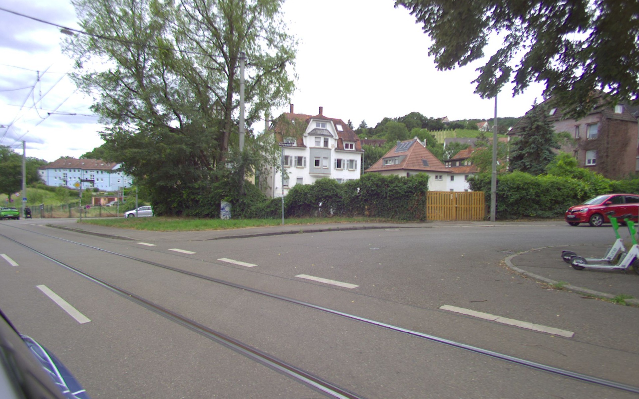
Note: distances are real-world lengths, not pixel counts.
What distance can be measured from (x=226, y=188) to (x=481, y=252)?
1598 centimetres

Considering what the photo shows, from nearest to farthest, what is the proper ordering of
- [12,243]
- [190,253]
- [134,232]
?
[190,253] → [12,243] → [134,232]

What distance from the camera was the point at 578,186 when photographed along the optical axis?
63.2 ft

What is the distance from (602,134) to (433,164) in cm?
2430

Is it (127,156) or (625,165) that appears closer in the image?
(127,156)

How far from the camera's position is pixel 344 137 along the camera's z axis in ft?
174

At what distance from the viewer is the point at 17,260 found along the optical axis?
937 centimetres

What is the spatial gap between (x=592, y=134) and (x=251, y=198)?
1728 inches

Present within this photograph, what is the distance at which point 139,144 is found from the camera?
67.4 feet

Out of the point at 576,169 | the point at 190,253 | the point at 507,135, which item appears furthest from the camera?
the point at 507,135

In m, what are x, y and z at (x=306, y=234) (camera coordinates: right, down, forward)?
(-0.40, 1.63, 15.50)

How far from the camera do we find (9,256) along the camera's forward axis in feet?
33.6

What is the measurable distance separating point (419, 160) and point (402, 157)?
3179 millimetres

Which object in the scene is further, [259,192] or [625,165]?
[625,165]

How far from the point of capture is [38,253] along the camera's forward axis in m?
10.8

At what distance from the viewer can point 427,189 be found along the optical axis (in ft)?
63.9

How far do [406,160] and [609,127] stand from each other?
26.8 metres

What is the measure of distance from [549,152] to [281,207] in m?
30.3

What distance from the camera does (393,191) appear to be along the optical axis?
64.3 ft

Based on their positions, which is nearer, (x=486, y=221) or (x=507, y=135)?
(x=486, y=221)

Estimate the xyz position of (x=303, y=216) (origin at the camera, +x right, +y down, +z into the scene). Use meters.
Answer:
(-0.71, 1.06, 20.37)

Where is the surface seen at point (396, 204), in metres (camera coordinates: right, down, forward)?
(4.86, 0.38, 19.75)

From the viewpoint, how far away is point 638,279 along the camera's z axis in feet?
19.5
